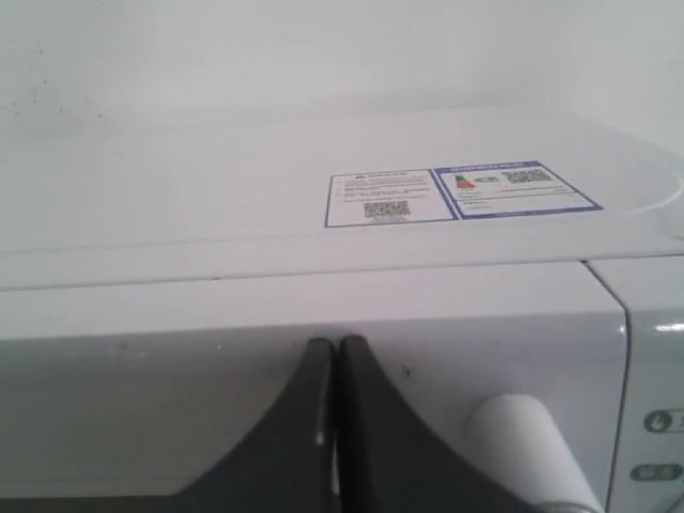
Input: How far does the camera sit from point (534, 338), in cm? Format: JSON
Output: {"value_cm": 11.7}
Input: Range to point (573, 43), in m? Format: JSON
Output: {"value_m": 0.409}
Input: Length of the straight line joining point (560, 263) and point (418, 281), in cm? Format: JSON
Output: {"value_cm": 3.8}
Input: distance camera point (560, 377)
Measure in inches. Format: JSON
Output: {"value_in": 4.7}
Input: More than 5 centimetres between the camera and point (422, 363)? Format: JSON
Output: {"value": true}
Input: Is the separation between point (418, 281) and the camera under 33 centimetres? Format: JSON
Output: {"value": true}
